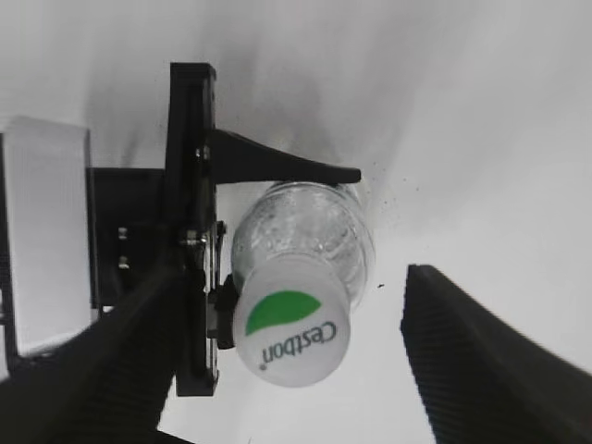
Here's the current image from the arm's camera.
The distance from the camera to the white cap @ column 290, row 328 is 12.0 cm.
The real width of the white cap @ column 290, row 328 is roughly 3.1 cm.
